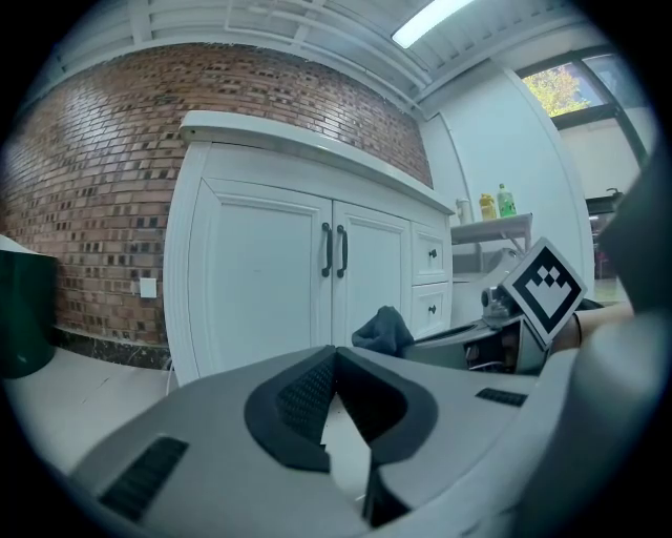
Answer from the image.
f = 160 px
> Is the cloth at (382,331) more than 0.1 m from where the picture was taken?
Yep
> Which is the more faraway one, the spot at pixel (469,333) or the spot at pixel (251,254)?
The spot at pixel (251,254)
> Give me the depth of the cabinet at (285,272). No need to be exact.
About 0.35 m
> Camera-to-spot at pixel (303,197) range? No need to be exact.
About 0.37 m
